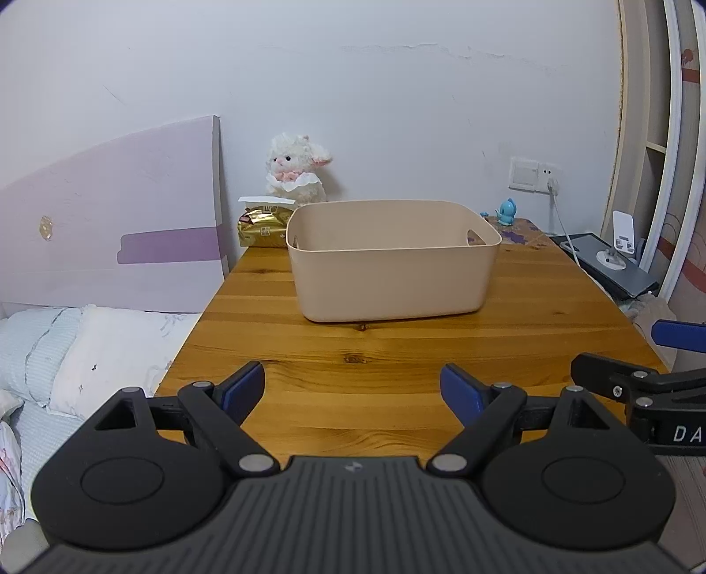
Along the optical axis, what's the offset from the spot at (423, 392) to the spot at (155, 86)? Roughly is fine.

about 32 cm

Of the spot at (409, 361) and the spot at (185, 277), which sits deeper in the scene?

the spot at (185, 277)

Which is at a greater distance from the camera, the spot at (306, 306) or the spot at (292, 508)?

the spot at (306, 306)

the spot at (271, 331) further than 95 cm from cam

nope

